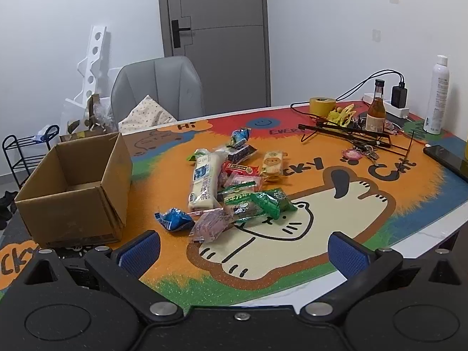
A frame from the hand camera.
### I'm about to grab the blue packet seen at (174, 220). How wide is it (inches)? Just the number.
1.3

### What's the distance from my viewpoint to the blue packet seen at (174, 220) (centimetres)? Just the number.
36.1

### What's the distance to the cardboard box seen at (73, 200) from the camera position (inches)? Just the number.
11.9

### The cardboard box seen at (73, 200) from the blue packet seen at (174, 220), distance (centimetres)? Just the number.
14.6

